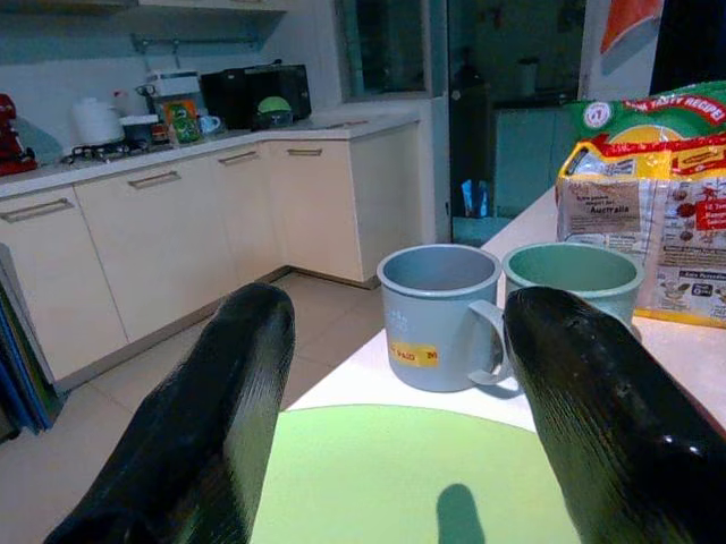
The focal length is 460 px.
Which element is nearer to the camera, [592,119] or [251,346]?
[251,346]

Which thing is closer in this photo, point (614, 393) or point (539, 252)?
point (614, 393)

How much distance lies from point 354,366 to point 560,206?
212 millimetres

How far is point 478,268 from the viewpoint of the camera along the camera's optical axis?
0.330 m

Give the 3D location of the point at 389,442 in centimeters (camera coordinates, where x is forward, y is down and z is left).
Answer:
(26.2, 9.9, -1.5)

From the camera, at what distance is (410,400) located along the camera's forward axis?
12.27 inches

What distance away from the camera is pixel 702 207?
32.3cm

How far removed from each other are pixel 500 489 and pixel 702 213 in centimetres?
24.7

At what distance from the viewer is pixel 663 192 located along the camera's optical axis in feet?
1.087

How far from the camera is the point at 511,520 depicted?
209 mm

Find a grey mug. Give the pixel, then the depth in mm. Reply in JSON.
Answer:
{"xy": [439, 315], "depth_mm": 284}

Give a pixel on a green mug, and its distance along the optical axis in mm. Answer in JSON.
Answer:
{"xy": [575, 277], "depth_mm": 328}

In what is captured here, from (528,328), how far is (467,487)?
17.2cm

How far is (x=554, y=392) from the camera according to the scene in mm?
79

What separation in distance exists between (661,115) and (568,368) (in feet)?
1.384

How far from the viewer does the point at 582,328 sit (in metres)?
0.075

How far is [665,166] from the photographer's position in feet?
1.119

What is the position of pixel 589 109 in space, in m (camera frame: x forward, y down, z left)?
(0.432, -0.151, -0.212)

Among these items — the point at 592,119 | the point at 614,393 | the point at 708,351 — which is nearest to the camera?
the point at 614,393
